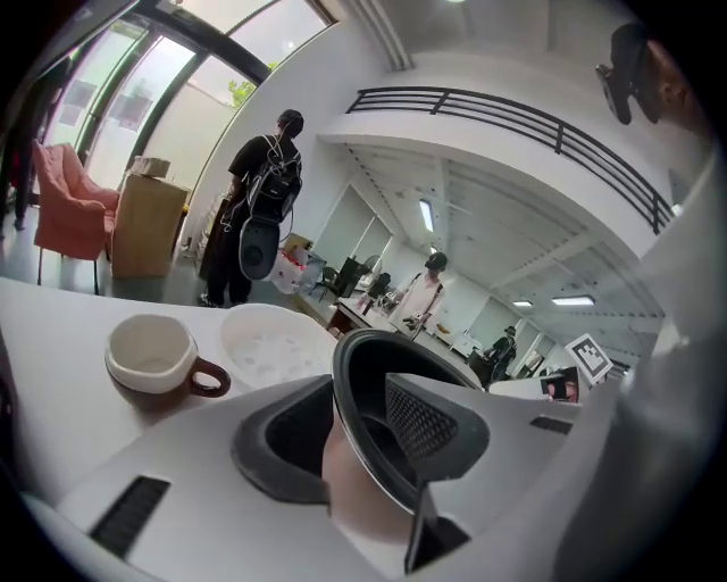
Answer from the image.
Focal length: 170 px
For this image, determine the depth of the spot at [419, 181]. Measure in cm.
250.4 centimetres
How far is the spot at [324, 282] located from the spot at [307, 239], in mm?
1001 millimetres
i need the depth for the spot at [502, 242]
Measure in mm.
2512 millimetres
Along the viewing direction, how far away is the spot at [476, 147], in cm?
110.9 centimetres
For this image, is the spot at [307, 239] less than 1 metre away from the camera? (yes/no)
no
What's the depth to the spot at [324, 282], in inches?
147.4 inches
